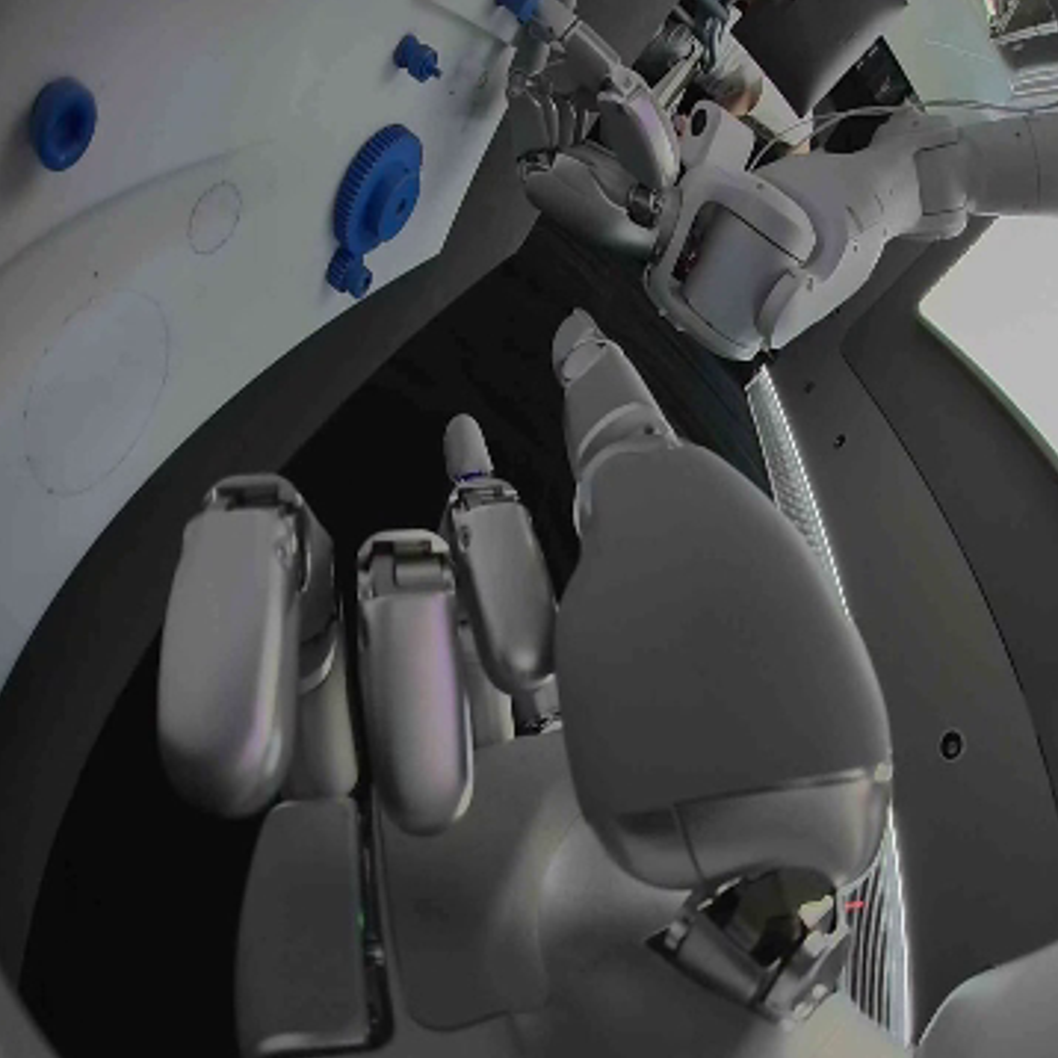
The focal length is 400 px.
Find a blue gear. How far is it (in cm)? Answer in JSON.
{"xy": [379, 187], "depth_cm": 16.6}
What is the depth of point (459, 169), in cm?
26.2
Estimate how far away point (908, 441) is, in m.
1.474
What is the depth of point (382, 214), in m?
0.173
